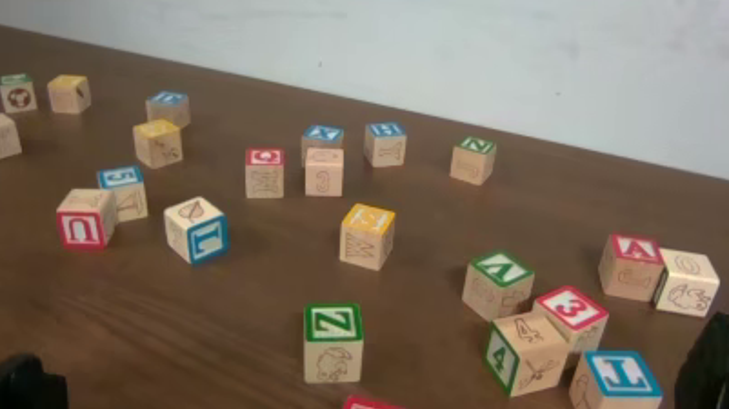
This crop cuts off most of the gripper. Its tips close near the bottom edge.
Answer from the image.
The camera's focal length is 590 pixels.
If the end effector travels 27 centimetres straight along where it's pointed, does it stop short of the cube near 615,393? nope
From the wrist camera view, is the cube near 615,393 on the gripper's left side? nope
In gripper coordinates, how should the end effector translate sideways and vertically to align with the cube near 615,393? right 13.1 centimetres, then down 14.3 centimetres
